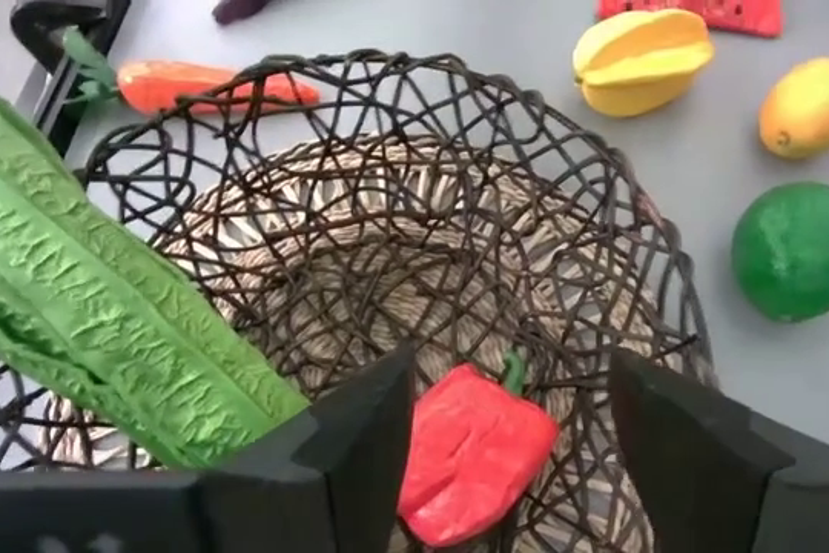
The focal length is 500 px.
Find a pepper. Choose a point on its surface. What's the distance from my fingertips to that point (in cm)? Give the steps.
Where the fingertips would meet: at (514, 368), depth ≈ 11.0 cm
Pepper: at (472, 452), depth ≈ 22.0 cm
Ahead = object depth − fingertip depth = 22.0 − 11.0 = 11.0 cm
Right of the fingertips ≈ -0.8 cm
Down from the fingertips ≈ 5.7 cm
Distance = √(ahead² + right² + down²) = √(11.0² + (-0.8)² + 5.7²) = 12.4 cm
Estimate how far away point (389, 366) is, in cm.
9.4
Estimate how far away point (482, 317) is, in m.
0.31
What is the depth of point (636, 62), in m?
0.34
